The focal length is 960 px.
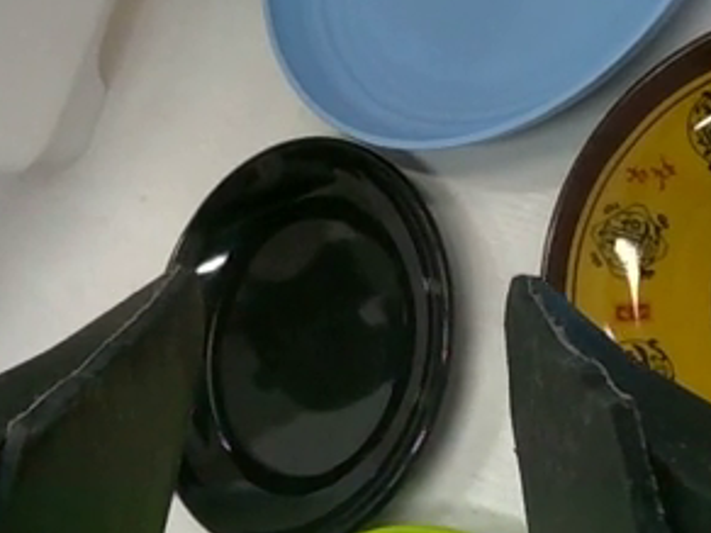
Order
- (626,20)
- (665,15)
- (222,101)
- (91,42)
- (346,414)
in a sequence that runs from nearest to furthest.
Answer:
(665,15) < (626,20) < (346,414) < (222,101) < (91,42)

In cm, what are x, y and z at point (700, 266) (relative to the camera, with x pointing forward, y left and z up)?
(26.5, -9.7, 0.0)

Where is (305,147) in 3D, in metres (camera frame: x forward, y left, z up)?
(0.358, 0.018, 0.045)

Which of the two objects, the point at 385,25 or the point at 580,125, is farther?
the point at 385,25

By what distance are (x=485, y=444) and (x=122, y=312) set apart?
0.200m

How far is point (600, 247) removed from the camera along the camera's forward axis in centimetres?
28.1

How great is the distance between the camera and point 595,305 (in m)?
0.280

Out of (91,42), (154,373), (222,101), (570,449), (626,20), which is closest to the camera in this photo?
(570,449)

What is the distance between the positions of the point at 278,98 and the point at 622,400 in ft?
1.064

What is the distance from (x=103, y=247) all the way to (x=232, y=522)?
0.170m

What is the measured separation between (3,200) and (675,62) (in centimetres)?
39.3

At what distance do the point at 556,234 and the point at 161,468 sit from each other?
0.595 ft

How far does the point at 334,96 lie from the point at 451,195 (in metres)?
0.061

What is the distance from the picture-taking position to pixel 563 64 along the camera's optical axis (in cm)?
30.4

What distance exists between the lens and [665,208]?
0.273m

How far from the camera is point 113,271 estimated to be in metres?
0.455

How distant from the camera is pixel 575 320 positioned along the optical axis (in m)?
0.120

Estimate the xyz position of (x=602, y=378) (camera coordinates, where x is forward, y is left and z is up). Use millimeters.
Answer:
(99, -26, -11)

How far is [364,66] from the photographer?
357mm

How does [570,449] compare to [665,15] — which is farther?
[665,15]

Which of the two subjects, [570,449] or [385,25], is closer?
[570,449]

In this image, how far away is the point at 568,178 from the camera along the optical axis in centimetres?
28.5

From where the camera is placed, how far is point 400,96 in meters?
0.342
